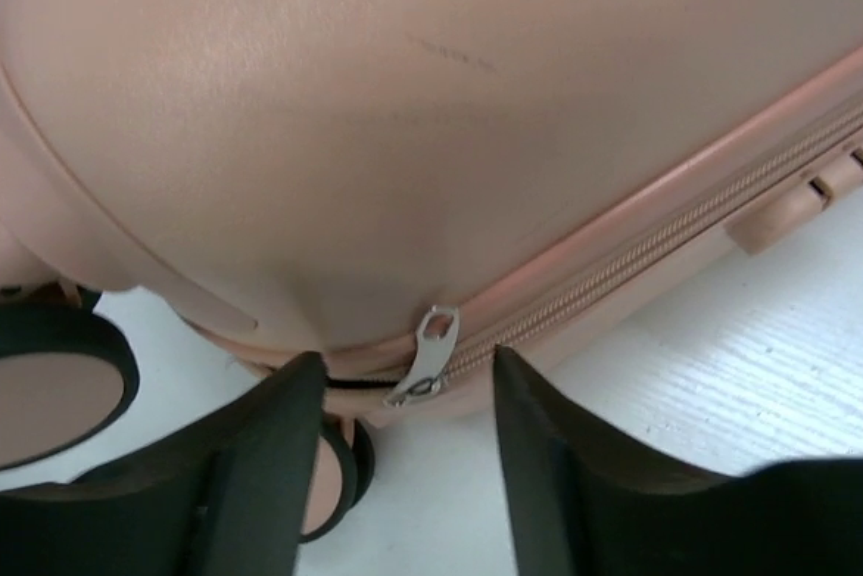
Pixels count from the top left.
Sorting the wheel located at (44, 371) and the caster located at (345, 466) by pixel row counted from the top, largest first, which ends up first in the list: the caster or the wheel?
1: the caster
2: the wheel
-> 1
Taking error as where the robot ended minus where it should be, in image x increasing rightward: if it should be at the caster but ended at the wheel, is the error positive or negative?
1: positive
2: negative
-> 2
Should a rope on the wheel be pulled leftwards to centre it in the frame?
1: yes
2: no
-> 2
